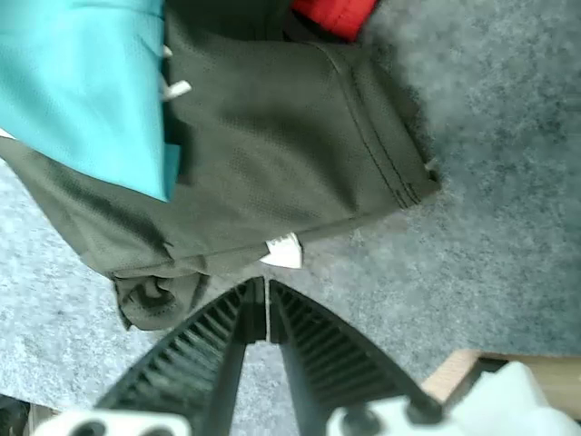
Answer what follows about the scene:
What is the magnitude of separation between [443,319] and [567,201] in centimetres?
7.7

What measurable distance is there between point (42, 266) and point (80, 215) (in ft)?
0.363

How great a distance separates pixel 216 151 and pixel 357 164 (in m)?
0.064

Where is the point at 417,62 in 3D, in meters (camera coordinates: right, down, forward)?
(0.062, -0.076, 0.199)

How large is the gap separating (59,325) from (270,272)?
178 mm

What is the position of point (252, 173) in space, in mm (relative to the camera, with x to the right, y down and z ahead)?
(-16, -20, 183)

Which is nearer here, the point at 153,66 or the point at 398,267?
the point at 153,66

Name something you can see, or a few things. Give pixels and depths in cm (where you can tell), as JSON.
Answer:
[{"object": "red shirt", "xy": [336, 14]}, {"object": "olive shirt", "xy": [273, 173], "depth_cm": 18.2}, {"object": "teal shirt", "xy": [83, 91], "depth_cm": 16.6}]

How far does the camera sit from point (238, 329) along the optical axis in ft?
0.357

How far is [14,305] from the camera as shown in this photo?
1.050 feet

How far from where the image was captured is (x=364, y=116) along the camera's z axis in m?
0.182

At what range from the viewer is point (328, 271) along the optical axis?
22.4 centimetres

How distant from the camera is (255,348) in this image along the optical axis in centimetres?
24.6

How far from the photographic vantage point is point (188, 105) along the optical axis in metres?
0.160

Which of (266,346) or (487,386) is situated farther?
(266,346)

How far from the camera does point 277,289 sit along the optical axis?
0.429 ft

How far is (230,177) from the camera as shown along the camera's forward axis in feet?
0.609

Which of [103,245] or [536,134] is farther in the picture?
[103,245]
